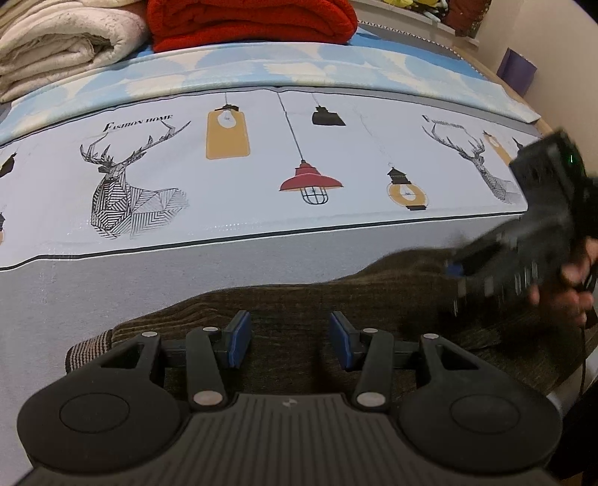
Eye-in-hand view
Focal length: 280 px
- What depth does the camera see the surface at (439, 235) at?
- 32.2 cm.
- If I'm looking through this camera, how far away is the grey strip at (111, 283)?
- 23.2 cm.
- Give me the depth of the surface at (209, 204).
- 29.8 cm.
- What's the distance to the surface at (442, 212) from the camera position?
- 34.5 cm.
